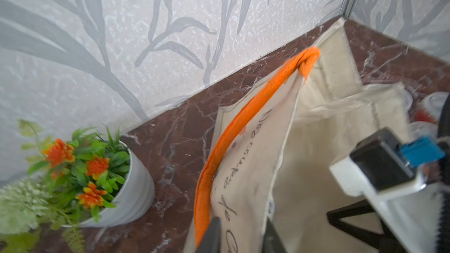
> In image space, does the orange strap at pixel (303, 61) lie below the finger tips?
Nope.
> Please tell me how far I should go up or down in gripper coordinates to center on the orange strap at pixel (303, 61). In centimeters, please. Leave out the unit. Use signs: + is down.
-6.8
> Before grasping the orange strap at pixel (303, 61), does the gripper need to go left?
Nope.
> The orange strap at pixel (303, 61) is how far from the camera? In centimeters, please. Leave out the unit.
13.9
